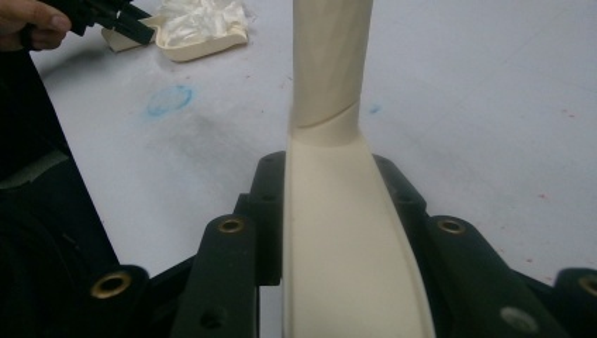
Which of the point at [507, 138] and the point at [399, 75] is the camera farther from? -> The point at [399, 75]
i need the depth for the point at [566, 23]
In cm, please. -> 28.3 cm
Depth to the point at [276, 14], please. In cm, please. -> 38.5 cm
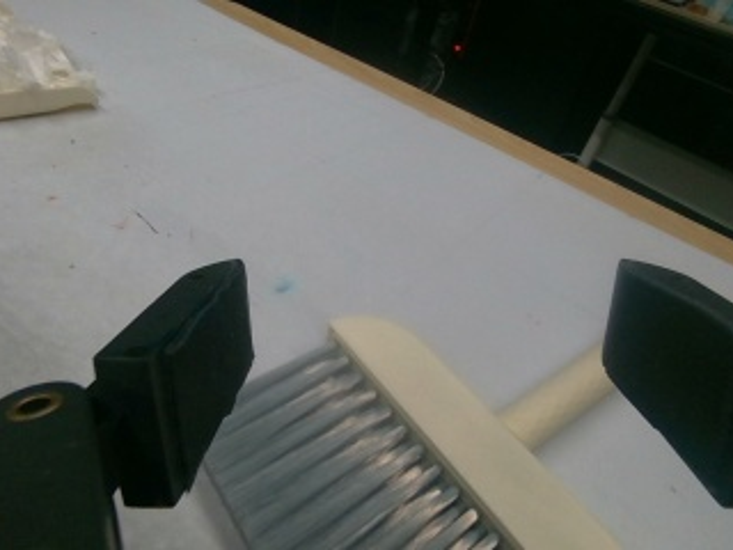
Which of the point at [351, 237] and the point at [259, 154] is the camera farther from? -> The point at [259, 154]
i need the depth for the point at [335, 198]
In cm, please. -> 33.0 cm
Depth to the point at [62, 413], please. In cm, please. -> 6.2 cm
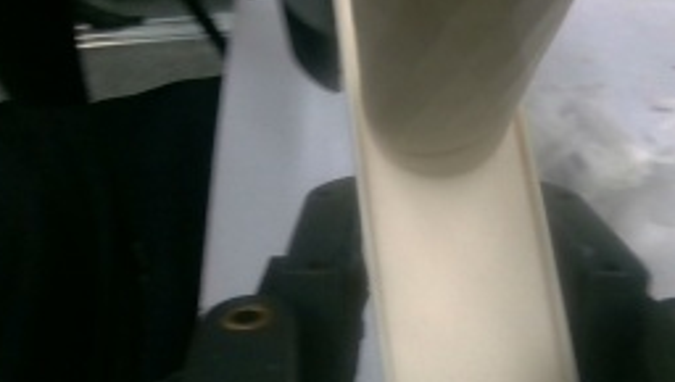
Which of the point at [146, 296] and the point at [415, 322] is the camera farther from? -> The point at [146, 296]
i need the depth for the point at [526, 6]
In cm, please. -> 6.6 cm
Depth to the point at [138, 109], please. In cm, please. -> 34.8 cm
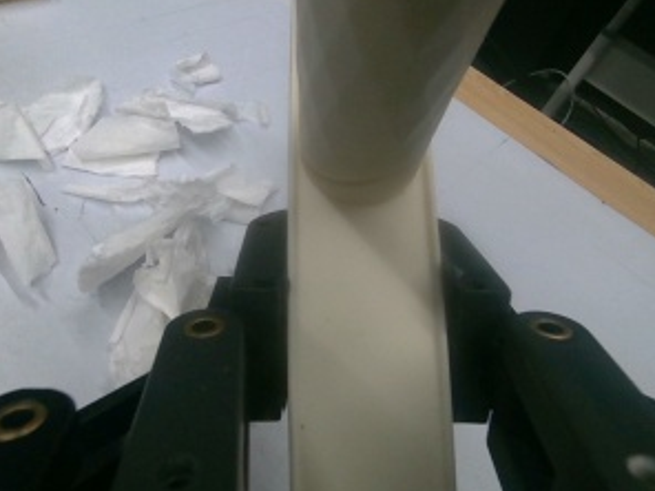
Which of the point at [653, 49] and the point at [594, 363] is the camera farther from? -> The point at [653, 49]
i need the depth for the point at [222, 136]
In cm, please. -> 28.5 cm
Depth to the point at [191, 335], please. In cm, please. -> 7.1 cm
